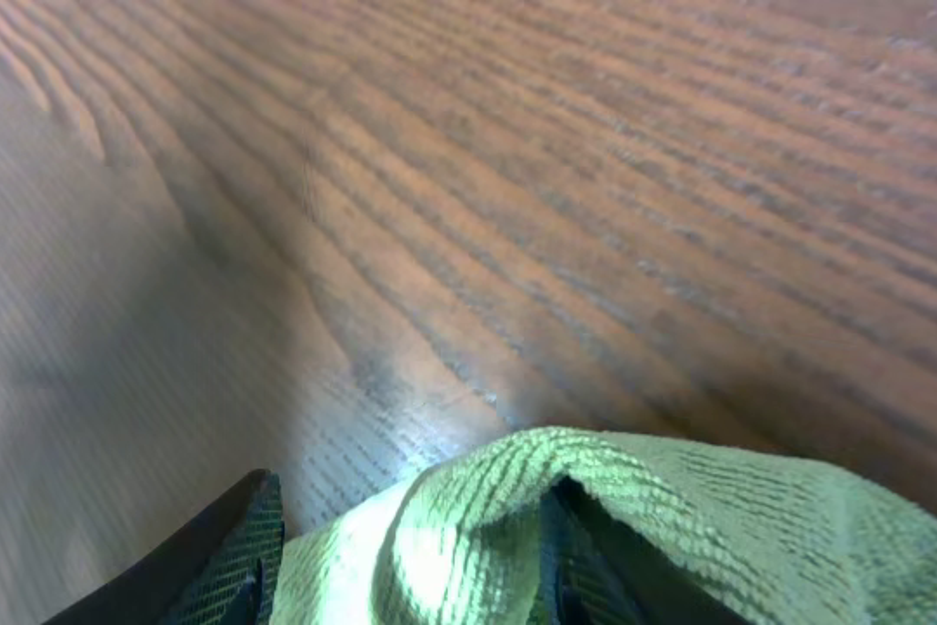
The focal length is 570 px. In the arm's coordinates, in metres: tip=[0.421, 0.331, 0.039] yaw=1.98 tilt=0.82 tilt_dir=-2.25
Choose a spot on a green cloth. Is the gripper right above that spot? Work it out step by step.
Green cloth: pixel (800, 544)
Going straight down, the gripper lands at: (492, 504)
Error right in the picture ≈ 0.059 m
Error up in the picture ≈ -0.004 m
Picture right, in the arm's axes = (cos(yaw), sin(yaw)) = (cos(1.98), sin(1.98)) = (-0.398, 0.917)
Picture up, in the arm's axes = (-sin(yaw), cos(yaw)) = (-0.917, -0.398)
Move = error right × picture right + error up × picture up = 0.059 × (-0.398, 0.917) + (-0.004) × (-0.917, -0.398) = (-0.020, 0.056) m
New position = tip + move = (0.421, 0.331) + (-0.020, 0.056) = (0.401, 0.387) m
Distance to move = √((-0.020)² + 0.056²) = 0.059 m
Lined up (within 0.02 m)? 0.059 ≥ 0.02, so no
